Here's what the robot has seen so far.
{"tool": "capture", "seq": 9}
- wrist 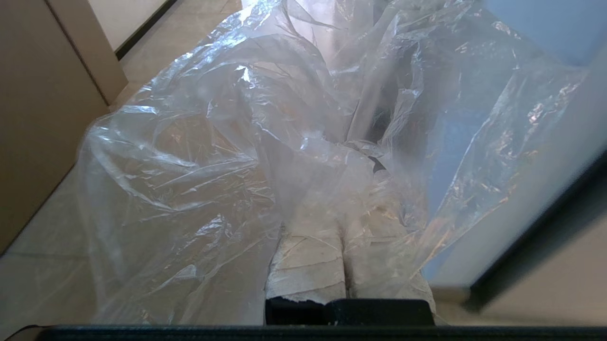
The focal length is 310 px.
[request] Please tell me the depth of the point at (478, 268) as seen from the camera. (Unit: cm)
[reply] It's roughly 58.2 centimetres from the lens.
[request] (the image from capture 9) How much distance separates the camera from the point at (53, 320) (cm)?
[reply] 69.5 centimetres from the camera.
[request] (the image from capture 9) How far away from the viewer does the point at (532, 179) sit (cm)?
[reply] Close to 39.7 centimetres.
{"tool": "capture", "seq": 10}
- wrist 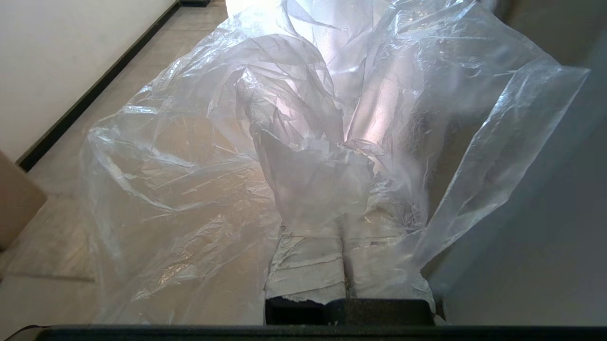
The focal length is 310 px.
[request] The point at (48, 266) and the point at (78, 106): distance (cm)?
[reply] Roughly 70.4 centimetres.
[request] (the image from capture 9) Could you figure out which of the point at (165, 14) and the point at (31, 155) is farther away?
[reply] That would be the point at (165, 14).
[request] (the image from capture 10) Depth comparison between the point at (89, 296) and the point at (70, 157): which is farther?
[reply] I think the point at (70, 157).
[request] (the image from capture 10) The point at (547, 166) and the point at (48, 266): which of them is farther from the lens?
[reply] The more distant is the point at (48, 266).
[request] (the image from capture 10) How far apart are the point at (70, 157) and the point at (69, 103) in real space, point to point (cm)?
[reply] roughly 26.5 centimetres
